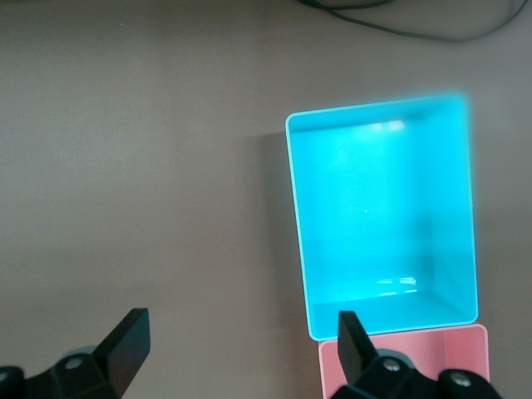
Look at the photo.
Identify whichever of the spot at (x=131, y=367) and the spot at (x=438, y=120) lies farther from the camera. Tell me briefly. The spot at (x=438, y=120) is the farther one.
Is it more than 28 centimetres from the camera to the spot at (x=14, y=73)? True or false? True.
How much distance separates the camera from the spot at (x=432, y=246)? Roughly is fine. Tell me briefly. Somewhere near 52 centimetres.
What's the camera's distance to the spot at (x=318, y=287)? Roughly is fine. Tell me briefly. 54 centimetres.
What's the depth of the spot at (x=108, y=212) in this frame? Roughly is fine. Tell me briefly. I'd say 54 centimetres.
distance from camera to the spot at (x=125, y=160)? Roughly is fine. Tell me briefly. It's 53 centimetres away.
